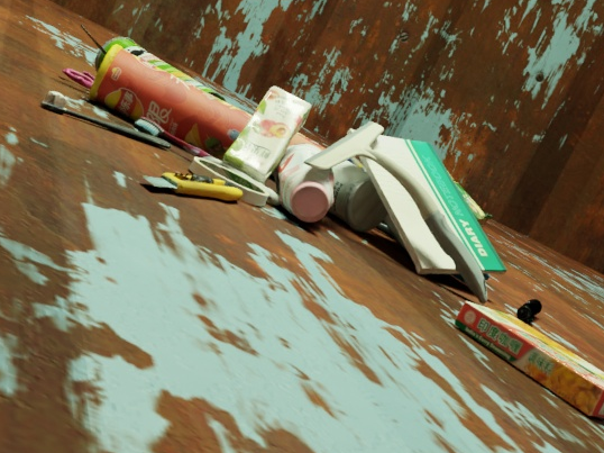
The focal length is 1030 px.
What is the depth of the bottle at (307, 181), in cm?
113.5
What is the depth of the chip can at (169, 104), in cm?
120.6
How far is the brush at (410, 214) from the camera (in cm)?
133.2
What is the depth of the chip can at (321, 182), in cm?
131.6
